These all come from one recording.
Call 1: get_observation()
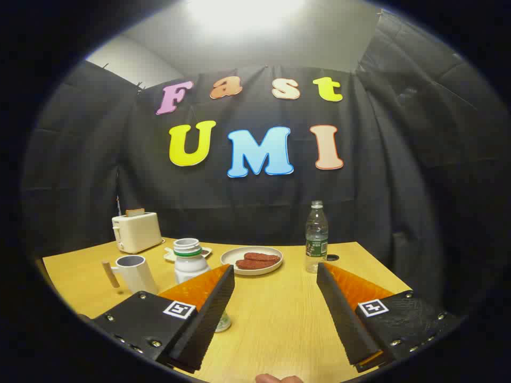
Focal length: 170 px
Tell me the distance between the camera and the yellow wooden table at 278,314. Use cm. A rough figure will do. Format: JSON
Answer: {"result_cm": 24}
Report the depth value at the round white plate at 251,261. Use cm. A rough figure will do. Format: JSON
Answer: {"result_cm": 44}
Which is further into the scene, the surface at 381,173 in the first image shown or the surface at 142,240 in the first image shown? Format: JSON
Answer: {"result": "surface at 381,173 in the first image shown"}
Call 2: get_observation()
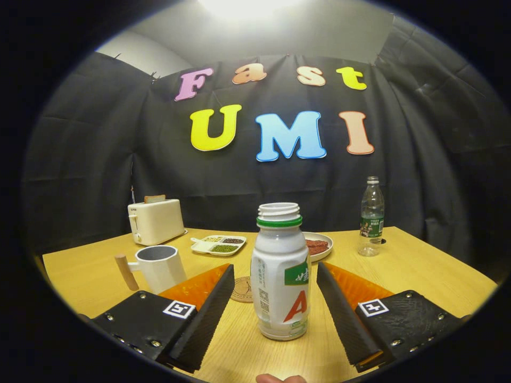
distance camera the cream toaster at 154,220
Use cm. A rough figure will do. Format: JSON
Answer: {"result_cm": 54}
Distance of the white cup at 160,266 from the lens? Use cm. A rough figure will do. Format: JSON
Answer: {"result_cm": 20}
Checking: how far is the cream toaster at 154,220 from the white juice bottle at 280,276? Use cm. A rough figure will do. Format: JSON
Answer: {"result_cm": 58}
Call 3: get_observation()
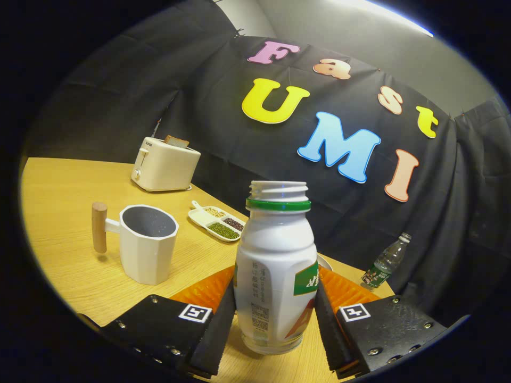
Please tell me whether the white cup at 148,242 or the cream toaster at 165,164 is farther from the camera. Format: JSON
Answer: {"result": "cream toaster"}
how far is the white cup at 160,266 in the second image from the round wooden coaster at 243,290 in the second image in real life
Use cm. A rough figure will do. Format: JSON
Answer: {"result_cm": 14}
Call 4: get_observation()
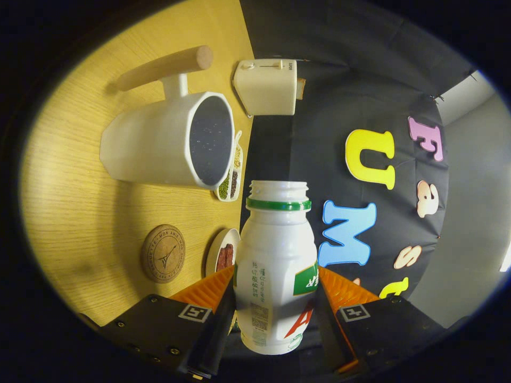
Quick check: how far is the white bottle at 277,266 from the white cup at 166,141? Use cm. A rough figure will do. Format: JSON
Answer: {"result_cm": 10}
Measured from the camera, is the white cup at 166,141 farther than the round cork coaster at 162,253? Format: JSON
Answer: {"result": false}
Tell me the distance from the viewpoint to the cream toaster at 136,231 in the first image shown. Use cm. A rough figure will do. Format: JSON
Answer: {"result_cm": 58}
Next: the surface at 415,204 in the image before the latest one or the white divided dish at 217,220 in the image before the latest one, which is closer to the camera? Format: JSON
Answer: {"result": "white divided dish at 217,220 in the image before the latest one"}
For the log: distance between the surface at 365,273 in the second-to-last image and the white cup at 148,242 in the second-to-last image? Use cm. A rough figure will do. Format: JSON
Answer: {"result_cm": 43}
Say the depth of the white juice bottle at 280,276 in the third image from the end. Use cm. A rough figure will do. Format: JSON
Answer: {"result_cm": 11}
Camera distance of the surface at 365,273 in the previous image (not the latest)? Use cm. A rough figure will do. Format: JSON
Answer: {"result_cm": 30}
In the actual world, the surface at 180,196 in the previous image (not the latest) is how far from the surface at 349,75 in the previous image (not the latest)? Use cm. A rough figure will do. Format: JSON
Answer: {"result_cm": 99}
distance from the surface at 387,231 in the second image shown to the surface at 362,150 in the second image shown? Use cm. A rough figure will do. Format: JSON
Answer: {"result_cm": 43}
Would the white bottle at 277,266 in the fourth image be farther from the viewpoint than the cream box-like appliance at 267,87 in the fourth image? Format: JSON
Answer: {"result": false}
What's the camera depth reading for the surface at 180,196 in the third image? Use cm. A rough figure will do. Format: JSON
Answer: {"result_cm": 55}
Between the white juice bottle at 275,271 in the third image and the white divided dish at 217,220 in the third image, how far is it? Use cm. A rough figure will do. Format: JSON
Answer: {"result_cm": 38}
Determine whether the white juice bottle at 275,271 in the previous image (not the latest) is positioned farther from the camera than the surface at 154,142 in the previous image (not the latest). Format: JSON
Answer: {"result": false}
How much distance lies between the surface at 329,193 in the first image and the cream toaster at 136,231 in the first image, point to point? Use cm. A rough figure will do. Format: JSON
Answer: {"result_cm": 88}
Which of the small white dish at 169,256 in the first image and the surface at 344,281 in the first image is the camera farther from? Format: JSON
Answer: {"result": "small white dish at 169,256 in the first image"}
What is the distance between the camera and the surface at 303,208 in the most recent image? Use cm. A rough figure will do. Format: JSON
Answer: {"result_cm": 9}
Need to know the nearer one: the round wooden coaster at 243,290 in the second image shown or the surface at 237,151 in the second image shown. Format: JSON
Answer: {"result": "round wooden coaster at 243,290 in the second image shown"}
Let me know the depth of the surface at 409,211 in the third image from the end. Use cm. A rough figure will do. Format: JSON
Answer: {"result_cm": 61}
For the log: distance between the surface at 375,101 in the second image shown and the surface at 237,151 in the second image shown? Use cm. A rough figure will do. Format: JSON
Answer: {"result_cm": 80}
